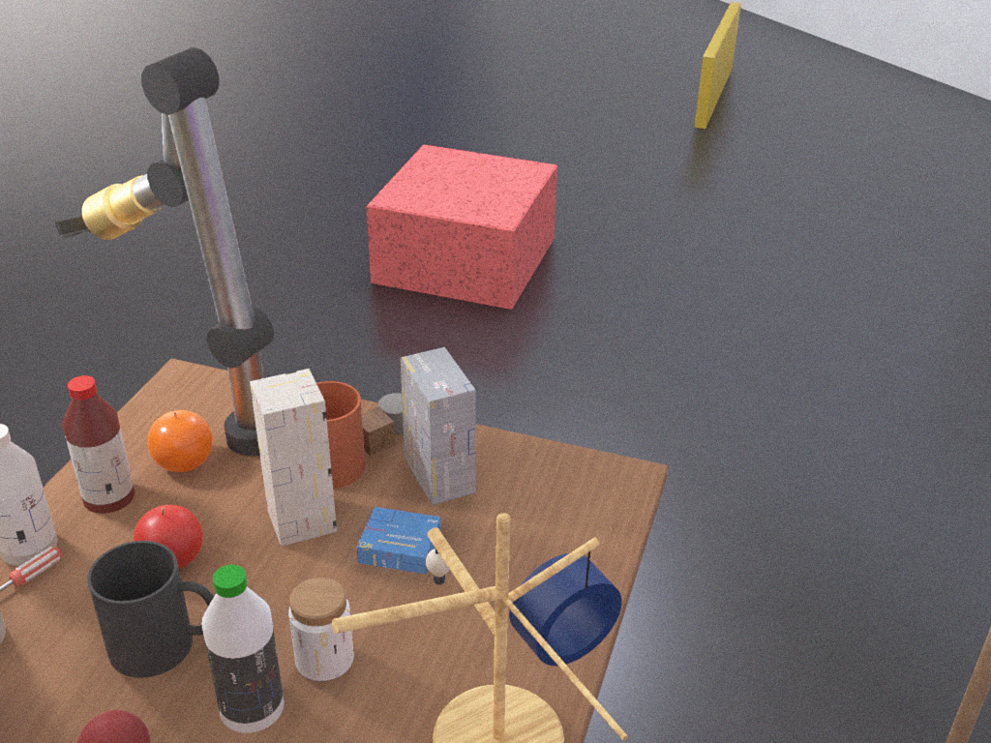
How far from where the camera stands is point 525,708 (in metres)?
1.149

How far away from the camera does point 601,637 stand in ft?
3.703

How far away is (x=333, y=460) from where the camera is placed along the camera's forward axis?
1.413 meters

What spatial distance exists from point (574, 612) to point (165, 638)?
42.3 centimetres

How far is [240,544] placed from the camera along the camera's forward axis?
4.445ft

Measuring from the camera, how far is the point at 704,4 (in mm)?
5116

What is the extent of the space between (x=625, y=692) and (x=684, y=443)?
0.721 m

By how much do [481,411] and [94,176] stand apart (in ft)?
5.690

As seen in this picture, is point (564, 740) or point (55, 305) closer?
point (564, 740)

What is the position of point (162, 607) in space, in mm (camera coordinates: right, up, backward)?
(-338, -239, -1151)

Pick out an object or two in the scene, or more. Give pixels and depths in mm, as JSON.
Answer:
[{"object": "cube", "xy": [377, 430], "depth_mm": 1478}, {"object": "bulb", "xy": [436, 567], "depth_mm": 1119}]

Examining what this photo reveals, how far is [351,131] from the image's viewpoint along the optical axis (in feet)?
12.895

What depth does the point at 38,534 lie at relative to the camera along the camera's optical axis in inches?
51.56

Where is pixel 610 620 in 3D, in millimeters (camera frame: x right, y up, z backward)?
(113, -246, -1122)

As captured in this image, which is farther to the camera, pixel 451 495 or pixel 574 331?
pixel 574 331

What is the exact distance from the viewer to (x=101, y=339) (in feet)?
9.406

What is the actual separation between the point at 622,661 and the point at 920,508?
2.576ft

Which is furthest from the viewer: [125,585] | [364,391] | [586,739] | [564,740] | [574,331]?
[574,331]
